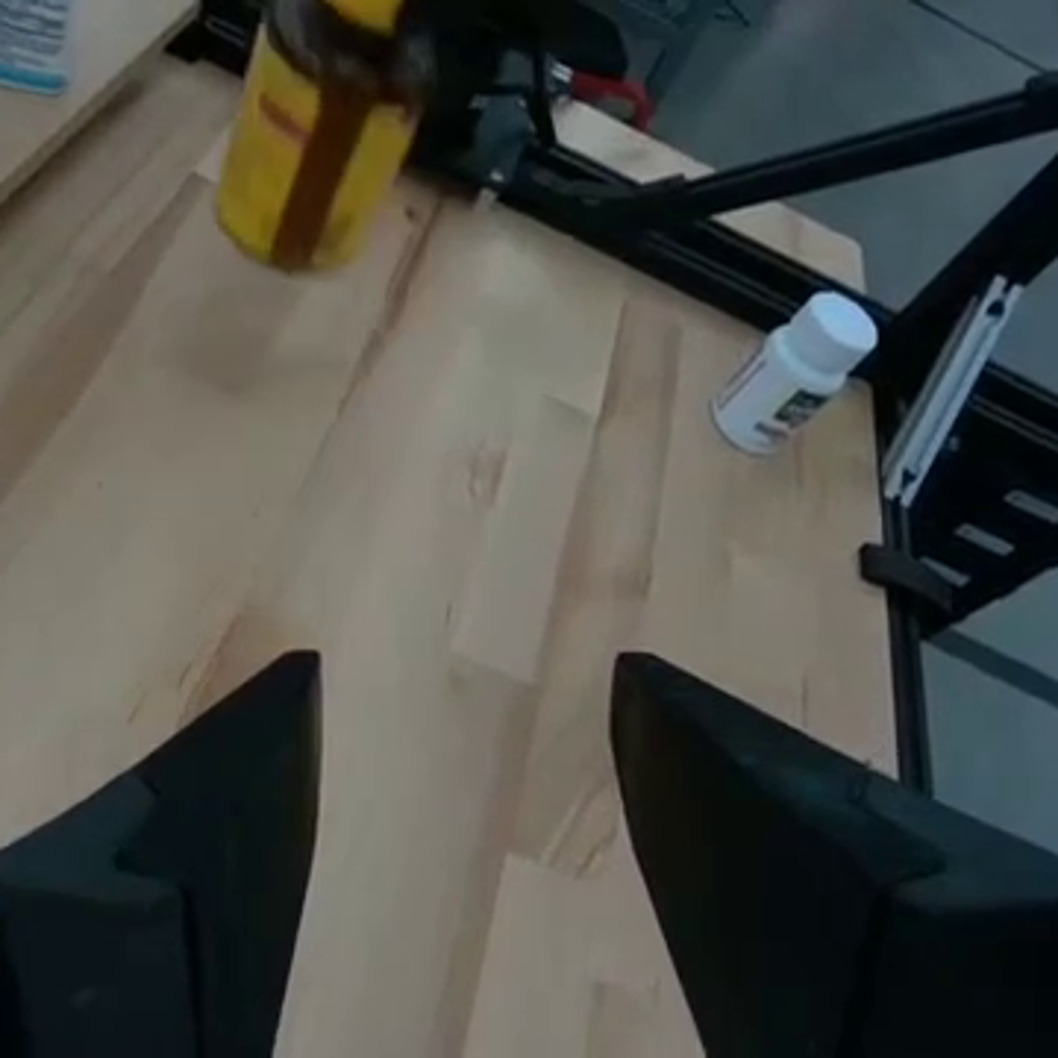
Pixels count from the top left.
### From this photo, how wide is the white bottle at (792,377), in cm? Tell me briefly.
That'd be about 4.9 centimeters.

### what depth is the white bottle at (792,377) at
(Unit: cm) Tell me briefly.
Estimated at 54.3 centimeters.

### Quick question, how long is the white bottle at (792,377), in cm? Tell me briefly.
I'd put the white bottle at (792,377) at 10.4 centimeters.

